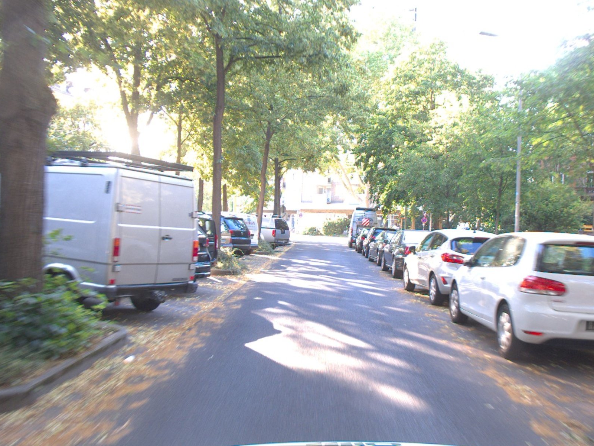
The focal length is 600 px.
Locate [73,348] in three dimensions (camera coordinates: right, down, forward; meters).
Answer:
(-2.23, 1.19, 6.09)

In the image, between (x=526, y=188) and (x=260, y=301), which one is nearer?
(x=260, y=301)

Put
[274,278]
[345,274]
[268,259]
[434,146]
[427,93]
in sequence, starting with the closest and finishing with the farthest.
[274,278]
[345,274]
[268,259]
[434,146]
[427,93]

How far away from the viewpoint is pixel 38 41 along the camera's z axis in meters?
5.88

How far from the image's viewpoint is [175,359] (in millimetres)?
6636

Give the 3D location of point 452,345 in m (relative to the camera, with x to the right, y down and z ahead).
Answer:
(1.99, 1.49, 7.61)

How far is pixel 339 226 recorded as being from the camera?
7456 centimetres

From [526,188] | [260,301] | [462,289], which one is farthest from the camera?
[526,188]

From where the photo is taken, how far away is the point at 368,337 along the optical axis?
7977 mm

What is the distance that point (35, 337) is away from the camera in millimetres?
5868

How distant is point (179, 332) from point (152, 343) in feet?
2.30

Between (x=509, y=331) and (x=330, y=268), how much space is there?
13.0 meters

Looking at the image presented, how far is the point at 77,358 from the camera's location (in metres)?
5.99

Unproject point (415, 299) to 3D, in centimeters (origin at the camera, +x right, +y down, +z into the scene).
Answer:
(247, 150, 1236)

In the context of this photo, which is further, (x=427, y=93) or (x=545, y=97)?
(x=427, y=93)

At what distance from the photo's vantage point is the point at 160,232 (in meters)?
8.81

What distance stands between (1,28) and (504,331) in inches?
243

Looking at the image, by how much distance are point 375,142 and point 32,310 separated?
3273cm

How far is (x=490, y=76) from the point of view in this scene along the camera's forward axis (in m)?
12.6

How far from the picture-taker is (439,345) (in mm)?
7549

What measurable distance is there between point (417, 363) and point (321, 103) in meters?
22.6

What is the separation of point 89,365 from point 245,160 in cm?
3228

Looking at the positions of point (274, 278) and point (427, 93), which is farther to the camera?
point (427, 93)
